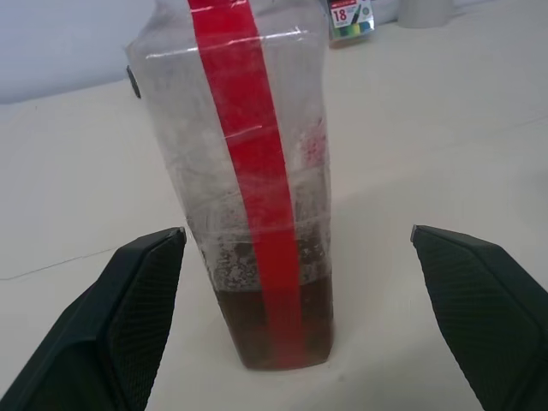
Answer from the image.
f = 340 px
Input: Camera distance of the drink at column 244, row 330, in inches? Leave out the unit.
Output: 5.1
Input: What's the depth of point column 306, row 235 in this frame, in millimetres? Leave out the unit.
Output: 108
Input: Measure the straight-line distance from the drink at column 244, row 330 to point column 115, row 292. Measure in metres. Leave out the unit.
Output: 0.075
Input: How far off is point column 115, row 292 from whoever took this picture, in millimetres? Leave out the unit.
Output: 64
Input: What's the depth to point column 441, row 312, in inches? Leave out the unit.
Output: 3.4
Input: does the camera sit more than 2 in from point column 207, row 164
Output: Yes
